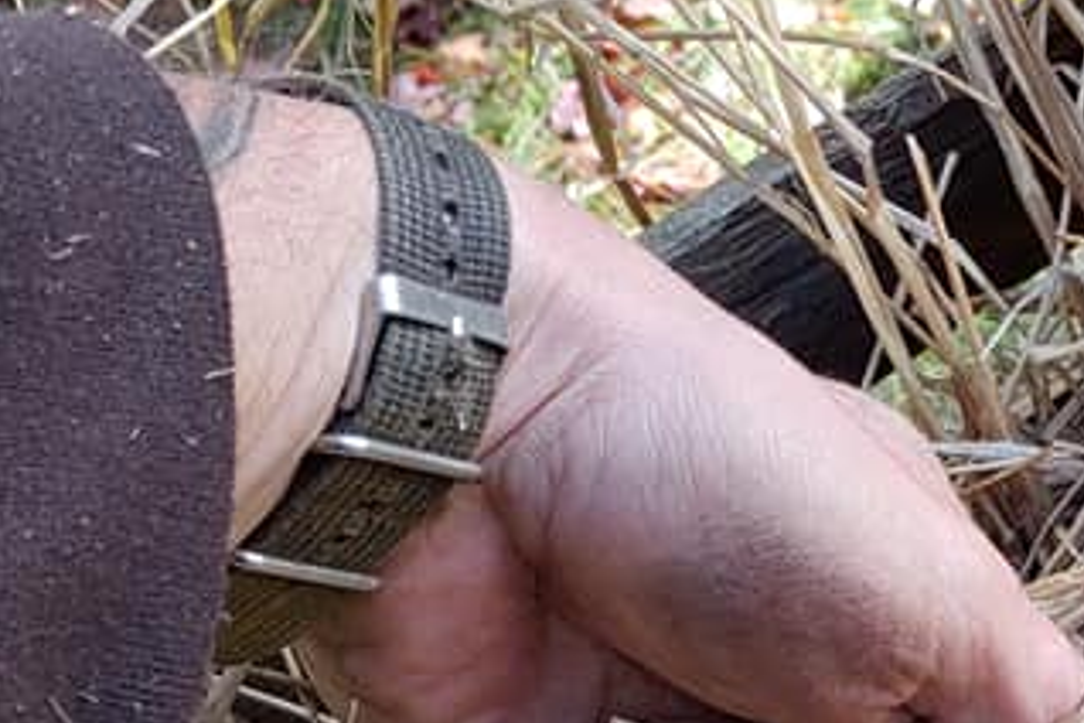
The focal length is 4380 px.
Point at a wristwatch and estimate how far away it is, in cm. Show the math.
Pixel: (390, 387)
Edge pixels: (274, 653), (472, 141)
Span in pixels = sqrt((472 - 274)^2 + (653 - 141)^2) = 549 px
Actual span: about 7.0 cm
Distance from the camera = focal length * actual span / span in pixels = 4380 * 7.0 / 549 = 55.8 cm
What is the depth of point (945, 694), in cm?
56.4
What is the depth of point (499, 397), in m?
0.567
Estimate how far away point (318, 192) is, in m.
0.554
